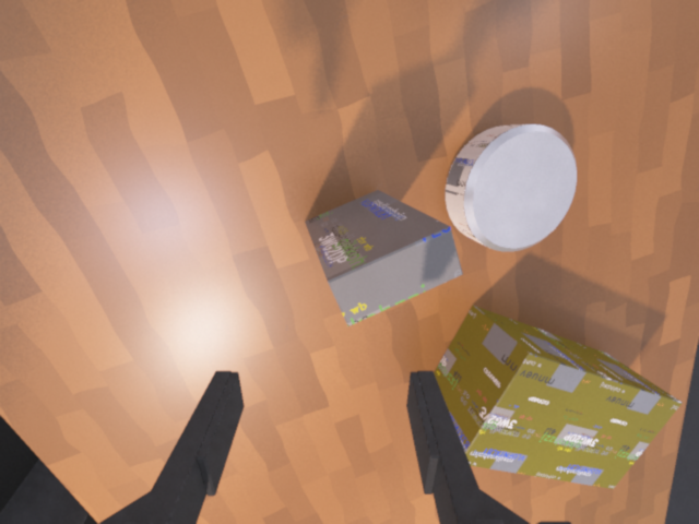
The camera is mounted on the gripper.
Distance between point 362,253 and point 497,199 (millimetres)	123 mm
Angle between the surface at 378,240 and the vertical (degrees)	0 deg
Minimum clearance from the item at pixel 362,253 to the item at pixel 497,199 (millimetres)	44 mm
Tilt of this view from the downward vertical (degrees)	23 deg
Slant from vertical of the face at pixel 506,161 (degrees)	90 deg
